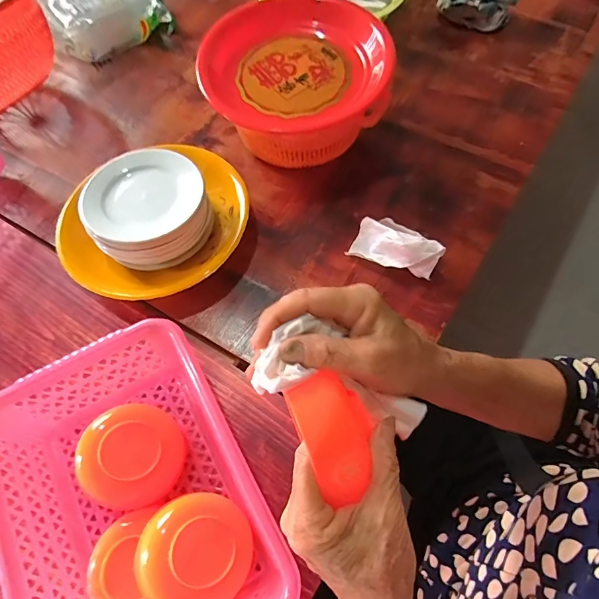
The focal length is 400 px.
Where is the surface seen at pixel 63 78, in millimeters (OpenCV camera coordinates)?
(-408, -378, 752)

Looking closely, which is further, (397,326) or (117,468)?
(117,468)

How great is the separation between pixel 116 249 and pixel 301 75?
1.126 ft

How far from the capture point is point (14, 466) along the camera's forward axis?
0.383 metres

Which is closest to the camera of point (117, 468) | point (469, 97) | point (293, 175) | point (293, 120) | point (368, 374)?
point (368, 374)

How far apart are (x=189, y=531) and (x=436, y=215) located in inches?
18.68

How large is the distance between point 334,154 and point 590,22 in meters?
0.572

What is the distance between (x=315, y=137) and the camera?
21.48 inches

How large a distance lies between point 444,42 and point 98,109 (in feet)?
2.027

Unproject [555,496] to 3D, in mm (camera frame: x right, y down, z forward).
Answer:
(184, 142, 266)

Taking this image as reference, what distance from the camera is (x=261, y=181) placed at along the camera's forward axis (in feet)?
1.981

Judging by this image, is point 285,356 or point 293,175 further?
point 293,175

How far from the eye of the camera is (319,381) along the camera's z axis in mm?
231

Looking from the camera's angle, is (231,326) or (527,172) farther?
(527,172)

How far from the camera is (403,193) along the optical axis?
56.7cm

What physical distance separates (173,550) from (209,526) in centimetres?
3.4

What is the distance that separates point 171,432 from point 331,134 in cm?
41.5

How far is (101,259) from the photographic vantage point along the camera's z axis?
515 mm

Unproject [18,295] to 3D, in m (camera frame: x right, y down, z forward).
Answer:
(-0.365, -0.002, 0.536)

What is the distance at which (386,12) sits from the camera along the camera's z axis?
2.272 ft

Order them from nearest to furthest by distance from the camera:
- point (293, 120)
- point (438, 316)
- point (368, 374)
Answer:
point (368, 374), point (438, 316), point (293, 120)

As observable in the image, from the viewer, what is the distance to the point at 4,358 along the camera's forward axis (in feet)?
1.619

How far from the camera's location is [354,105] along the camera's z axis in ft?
1.790
